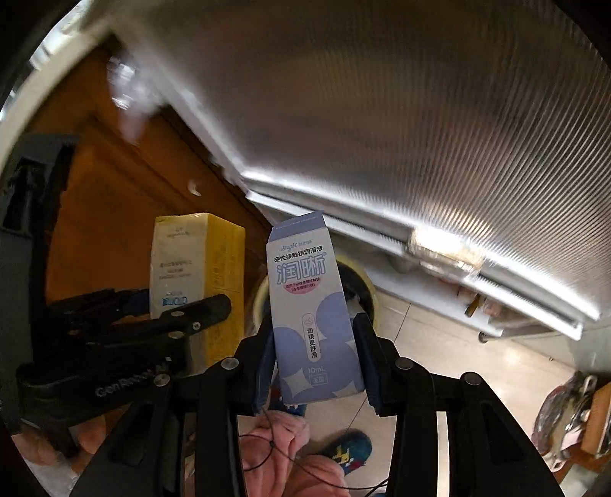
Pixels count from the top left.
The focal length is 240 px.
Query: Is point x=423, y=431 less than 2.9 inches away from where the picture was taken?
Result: Yes
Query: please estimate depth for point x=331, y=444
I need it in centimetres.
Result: 53.9 centimetres
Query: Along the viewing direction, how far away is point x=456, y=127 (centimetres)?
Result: 12.2 centimetres
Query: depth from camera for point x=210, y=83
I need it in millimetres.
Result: 179 millimetres
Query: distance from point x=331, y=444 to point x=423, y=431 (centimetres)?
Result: 71.6 centimetres
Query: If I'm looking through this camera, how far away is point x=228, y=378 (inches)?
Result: 2.7 inches
